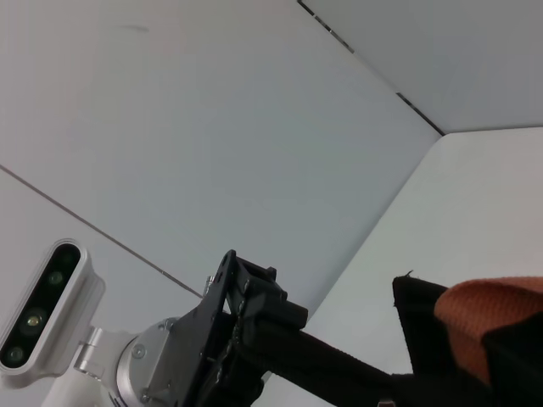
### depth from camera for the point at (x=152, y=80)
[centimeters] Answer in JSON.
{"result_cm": 67.1}

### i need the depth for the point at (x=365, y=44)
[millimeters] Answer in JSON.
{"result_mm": 692}

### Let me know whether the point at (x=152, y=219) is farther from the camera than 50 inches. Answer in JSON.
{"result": false}

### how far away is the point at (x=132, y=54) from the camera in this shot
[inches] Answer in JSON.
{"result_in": 26.0}

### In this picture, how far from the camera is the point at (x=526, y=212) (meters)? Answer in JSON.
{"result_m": 0.517}

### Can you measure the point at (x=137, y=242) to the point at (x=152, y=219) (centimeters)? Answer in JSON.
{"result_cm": 3.8}

